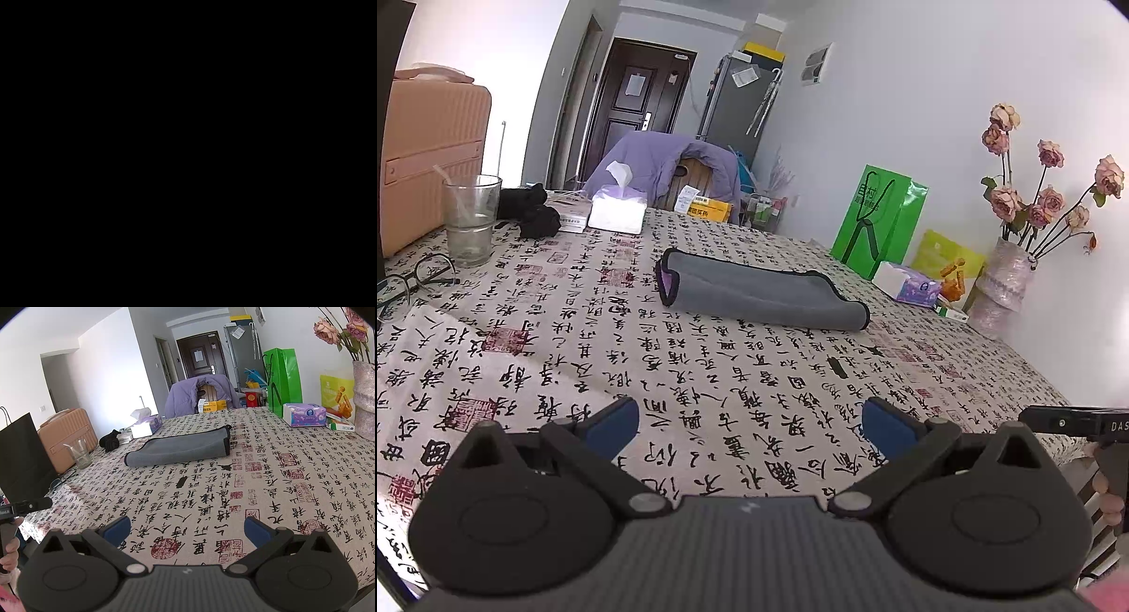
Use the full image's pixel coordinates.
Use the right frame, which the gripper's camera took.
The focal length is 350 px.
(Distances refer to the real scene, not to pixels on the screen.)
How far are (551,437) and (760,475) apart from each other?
0.620 feet

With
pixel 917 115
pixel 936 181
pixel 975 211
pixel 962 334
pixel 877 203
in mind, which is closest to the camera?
pixel 962 334

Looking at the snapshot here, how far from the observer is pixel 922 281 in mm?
731

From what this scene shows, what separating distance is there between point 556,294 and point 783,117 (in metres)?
2.827

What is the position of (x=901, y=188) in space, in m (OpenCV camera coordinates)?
(0.361, -0.299, 0.750)

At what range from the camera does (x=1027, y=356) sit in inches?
27.86

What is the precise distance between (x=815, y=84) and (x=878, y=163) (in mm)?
1183

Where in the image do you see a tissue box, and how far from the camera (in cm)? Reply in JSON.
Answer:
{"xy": [619, 212], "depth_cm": 58.8}

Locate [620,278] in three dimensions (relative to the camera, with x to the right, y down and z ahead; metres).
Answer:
(-0.174, -0.046, 0.447)

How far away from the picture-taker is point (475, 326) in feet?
0.856

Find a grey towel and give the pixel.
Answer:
(758, 294)

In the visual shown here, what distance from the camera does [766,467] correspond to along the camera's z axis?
0.246 metres

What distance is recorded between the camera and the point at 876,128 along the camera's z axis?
1.454 m

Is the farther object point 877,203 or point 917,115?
point 917,115

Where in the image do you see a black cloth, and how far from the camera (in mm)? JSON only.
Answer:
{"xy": [534, 212], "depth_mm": 465}

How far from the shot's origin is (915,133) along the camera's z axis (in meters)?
1.197

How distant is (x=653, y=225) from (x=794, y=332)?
1.371 feet

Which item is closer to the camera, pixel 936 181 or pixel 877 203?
pixel 877 203

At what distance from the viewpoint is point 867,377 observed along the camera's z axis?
0.411 metres

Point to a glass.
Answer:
(470, 219)

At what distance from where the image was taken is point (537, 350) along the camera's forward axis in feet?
0.899
